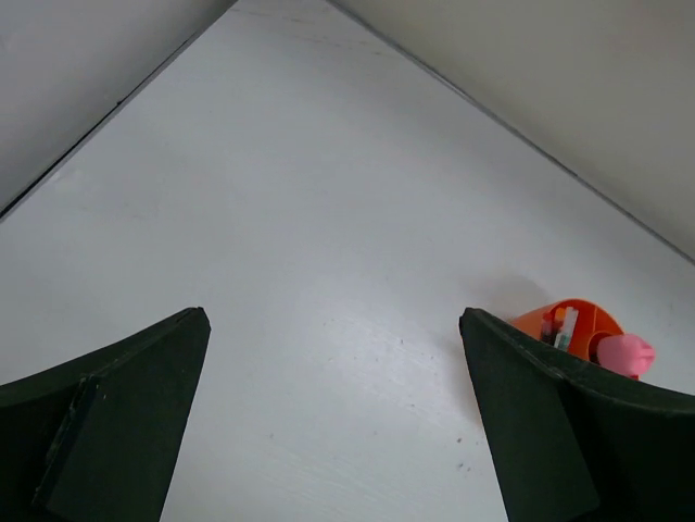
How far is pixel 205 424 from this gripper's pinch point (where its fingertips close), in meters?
0.322

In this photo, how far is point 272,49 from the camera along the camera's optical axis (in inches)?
22.94

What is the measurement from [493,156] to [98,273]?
56.9 cm

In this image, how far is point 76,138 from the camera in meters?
0.474

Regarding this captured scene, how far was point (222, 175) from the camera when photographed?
1.631 ft

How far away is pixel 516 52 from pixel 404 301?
1.346 ft

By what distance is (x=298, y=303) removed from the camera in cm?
47.9

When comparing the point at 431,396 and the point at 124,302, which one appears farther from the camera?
the point at 431,396

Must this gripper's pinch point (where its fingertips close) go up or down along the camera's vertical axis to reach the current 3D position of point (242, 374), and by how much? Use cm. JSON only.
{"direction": "down", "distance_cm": 9.4}

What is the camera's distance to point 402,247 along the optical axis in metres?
0.553

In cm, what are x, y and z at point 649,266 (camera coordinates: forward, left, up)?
(71.8, -51.1, 0.0)

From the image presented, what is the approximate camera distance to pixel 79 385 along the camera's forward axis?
0.080m

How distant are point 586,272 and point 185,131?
610 mm

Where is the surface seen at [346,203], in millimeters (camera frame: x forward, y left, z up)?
(545, 5, 81)

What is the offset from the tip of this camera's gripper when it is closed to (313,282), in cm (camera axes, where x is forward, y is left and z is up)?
(34.5, 3.7, -0.1)

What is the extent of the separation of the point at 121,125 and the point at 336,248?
0.280 metres

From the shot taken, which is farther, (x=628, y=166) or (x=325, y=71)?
(x=628, y=166)

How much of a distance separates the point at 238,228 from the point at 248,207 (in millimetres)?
30

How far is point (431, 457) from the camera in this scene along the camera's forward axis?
47.6 centimetres

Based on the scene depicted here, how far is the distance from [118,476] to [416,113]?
0.632 metres

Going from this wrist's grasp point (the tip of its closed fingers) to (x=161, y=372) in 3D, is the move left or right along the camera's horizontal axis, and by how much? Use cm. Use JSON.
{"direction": "left", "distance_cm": 4.5}

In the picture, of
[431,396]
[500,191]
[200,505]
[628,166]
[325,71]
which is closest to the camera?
[200,505]

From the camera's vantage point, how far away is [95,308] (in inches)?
16.03

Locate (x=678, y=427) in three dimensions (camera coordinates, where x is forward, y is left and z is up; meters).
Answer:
(0.051, -0.040, -0.019)

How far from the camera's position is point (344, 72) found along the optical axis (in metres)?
0.616

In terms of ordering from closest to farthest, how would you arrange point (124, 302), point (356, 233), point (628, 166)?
1. point (124, 302)
2. point (356, 233)
3. point (628, 166)
